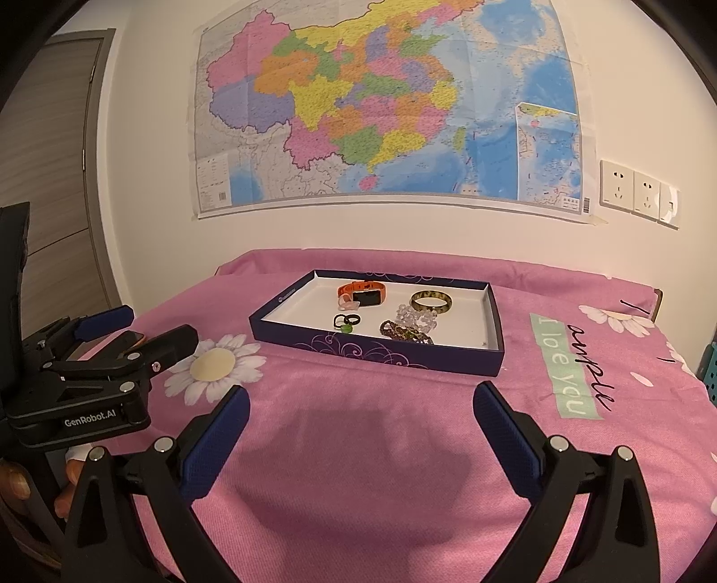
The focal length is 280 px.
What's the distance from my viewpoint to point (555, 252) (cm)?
41.3cm or so.
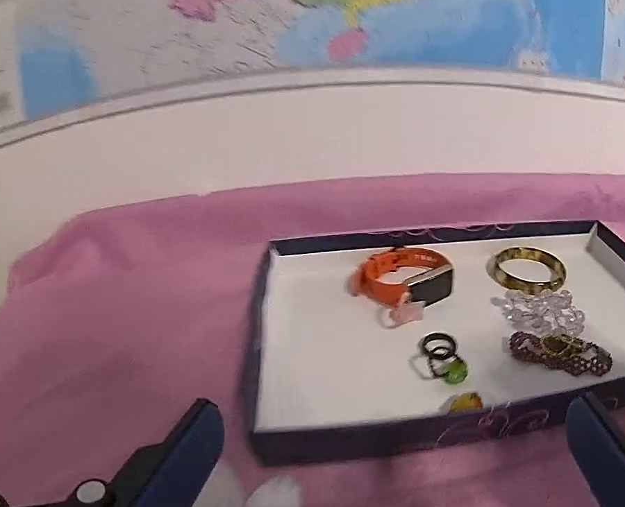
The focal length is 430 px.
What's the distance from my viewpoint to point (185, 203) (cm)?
41.6cm or so.
